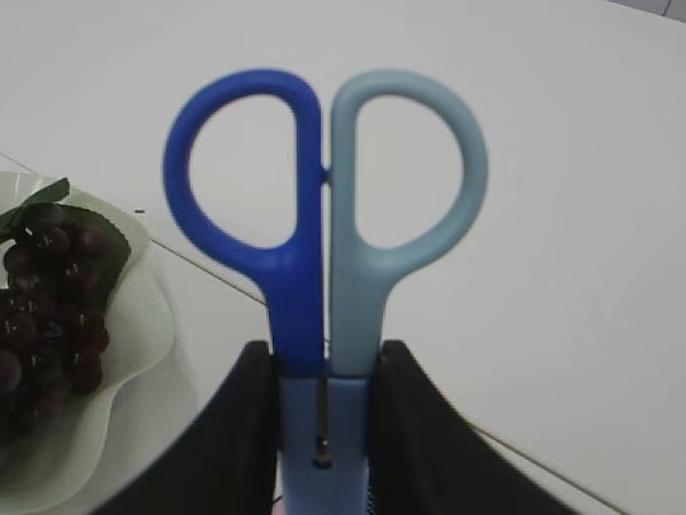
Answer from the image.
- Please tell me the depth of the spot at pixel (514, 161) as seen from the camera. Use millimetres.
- The estimated depth of the spot at pixel (514, 161) from the camera is 487 mm.
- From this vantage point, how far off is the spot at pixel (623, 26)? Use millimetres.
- From the viewpoint of this photo, the spot at pixel (623, 26) is 662 mm away.
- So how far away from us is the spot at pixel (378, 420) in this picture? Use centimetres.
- The spot at pixel (378, 420) appears at a camera distance of 10 cm.
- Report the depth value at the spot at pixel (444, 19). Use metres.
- From the lens, the spot at pixel (444, 19) is about 0.66 m away.
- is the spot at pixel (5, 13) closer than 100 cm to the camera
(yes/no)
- yes
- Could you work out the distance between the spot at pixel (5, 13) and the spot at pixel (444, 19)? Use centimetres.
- The spot at pixel (5, 13) and the spot at pixel (444, 19) are 46 cm apart.
